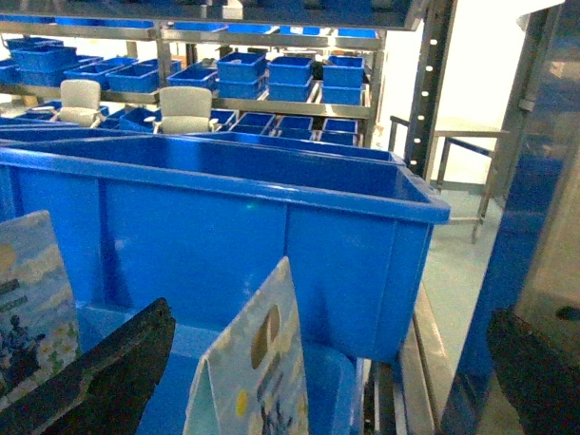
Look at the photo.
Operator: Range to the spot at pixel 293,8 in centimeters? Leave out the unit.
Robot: 86.8
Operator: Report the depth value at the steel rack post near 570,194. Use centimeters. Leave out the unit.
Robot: 15.8
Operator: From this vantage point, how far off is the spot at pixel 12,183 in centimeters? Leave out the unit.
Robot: 39.6
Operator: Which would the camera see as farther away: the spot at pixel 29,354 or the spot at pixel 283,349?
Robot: spot at pixel 29,354
